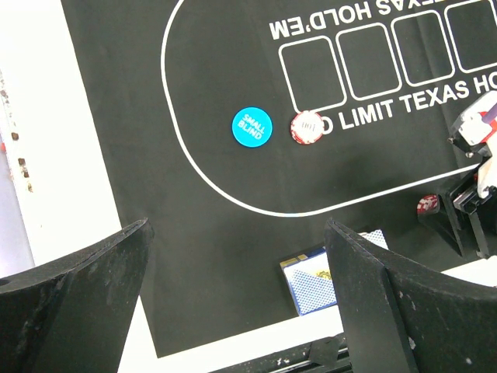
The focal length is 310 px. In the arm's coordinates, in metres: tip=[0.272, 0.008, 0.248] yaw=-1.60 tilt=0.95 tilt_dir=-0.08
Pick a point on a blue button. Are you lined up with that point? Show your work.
Blue button: pixel (252, 124)
Going straight down, the gripper lands at: (232, 219)
Offset right in the picture ≈ 0.025 m
Offset up in the picture ≈ 0.118 m
Picture right, in the arm's axes = (cos(yaw), sin(yaw)) = (cos(-1.60), sin(-1.60)) = (-0.029, -1.000)
Picture up, in the arm's axes = (-sin(yaw), cos(yaw)) = (1.000, -0.029)
Move = offset right · picture right + offset up · picture up = 0.025 · (-0.029, -1.000) + 0.118 · (1.000, -0.029) = (0.117, -0.028) m
Target = tip + move = (0.272, 0.008) + (0.117, -0.028) = (0.389, -0.020) m
Length of the move = √(0.117² + (-0.028)²) = 0.120 m
Lined up (within 0.02 m)? 0.120 ≥ 0.02, so no
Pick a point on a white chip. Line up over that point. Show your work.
White chip: pixel (307, 124)
Going straight down, the gripper lands at: (232, 219)
Offset right in the picture ≈ 0.094 m
Offset up in the picture ≈ 0.117 m
Picture right, in the arm's axes = (cos(yaw), sin(yaw)) = (cos(-1.60), sin(-1.60)) = (-0.029, -1.000)
Picture up, in the arm's axes = (-sin(yaw), cos(yaw)) = (1.000, -0.029)
Move = offset right · picture right + offset up · picture up = 0.094 · (-0.029, -1.000) + 0.117 · (1.000, -0.029) = (0.114, -0.097) m
Target = tip + move = (0.272, 0.008) + (0.114, -0.097) = (0.386, -0.089) m
Length of the move = √(0.114² + (-0.097)²) = 0.150 m
Lined up before moving (within 0.02 m)? 0.150 ≥ 0.02, so no
